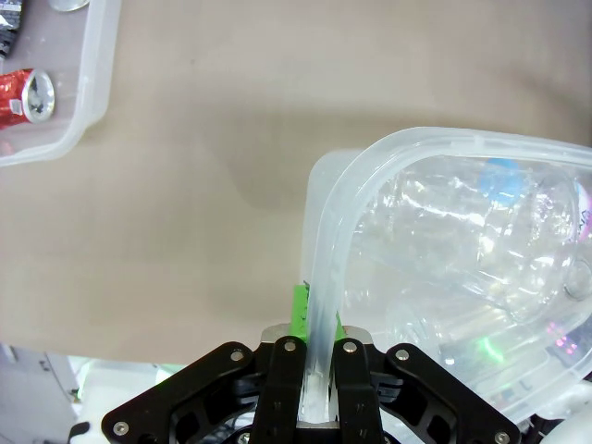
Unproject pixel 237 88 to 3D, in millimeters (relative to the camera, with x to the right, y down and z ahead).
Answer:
(-53, -125, 283)

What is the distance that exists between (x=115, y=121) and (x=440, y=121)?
32.9cm

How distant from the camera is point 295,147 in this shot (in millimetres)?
311

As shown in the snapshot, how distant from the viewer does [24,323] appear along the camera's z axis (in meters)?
0.319

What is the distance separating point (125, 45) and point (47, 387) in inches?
78.17

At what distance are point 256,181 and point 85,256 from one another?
20.2 cm

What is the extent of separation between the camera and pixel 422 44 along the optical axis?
0.963 feet

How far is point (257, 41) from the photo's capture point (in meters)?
0.270

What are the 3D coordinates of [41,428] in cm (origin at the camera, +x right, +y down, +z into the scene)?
(-169.7, 134.4, 145.0)

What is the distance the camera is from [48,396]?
4.525ft

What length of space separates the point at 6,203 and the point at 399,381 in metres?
0.400

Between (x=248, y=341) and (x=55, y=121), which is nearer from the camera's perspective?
(x=55, y=121)

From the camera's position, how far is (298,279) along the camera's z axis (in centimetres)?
36.0

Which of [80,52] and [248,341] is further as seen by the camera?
[248,341]

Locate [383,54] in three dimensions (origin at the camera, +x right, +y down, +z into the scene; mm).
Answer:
(86, -170, 292)

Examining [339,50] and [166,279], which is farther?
[166,279]

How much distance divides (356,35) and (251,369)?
30.0 centimetres

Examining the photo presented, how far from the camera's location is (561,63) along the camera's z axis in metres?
0.323

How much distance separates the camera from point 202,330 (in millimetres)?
363

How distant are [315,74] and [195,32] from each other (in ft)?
0.387

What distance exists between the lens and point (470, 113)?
328 millimetres
